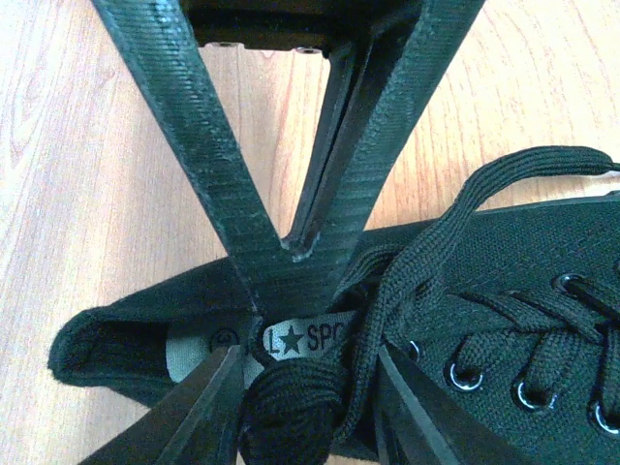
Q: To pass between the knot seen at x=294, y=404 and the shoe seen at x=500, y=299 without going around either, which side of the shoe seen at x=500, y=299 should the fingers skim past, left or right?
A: Left.
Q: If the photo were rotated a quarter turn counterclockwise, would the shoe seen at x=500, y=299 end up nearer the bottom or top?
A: Top.
